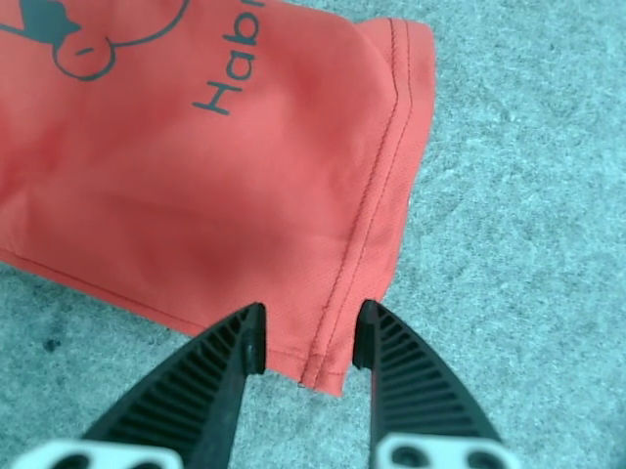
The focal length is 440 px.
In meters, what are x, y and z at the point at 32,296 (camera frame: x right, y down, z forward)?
(-0.117, 0.029, 0.190)

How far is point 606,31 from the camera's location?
22.1 cm

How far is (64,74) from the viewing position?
7.60 inches

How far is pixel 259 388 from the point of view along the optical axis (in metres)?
0.189

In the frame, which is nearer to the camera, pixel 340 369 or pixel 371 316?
pixel 371 316

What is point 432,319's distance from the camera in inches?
7.72

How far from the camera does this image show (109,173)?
188 millimetres

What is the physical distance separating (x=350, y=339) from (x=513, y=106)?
135 mm

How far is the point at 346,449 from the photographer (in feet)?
0.613

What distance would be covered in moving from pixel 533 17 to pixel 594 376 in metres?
0.173

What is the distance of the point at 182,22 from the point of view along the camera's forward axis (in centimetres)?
19.6

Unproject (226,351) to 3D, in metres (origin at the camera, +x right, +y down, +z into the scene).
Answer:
(-0.019, 0.030, 0.108)

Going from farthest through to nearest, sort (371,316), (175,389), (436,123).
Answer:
(436,123), (371,316), (175,389)

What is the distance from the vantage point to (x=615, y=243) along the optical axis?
20.4 cm

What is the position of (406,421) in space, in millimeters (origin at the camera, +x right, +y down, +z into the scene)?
(19, 37, 85)

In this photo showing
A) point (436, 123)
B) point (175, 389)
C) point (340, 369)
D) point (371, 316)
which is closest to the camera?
point (175, 389)

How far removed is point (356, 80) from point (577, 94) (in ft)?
0.372

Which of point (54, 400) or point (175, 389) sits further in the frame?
point (54, 400)

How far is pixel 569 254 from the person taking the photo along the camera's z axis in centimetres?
20.3

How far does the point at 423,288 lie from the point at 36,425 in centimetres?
17.3

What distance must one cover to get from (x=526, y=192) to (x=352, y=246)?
0.089 m

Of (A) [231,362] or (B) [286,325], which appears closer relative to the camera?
(A) [231,362]

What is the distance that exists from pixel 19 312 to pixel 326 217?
5.37 inches
